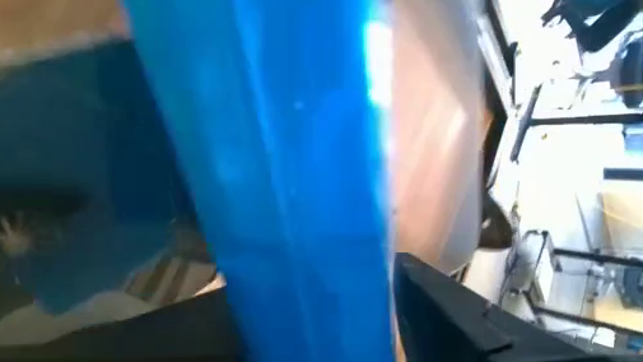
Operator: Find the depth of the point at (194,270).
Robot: 0.200 meters
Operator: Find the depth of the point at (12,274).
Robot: 0.147 meters
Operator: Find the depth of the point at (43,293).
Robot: 0.154 meters
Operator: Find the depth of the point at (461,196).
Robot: 0.258 meters
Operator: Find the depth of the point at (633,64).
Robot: 2.164 meters
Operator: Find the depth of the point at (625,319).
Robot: 2.834 meters
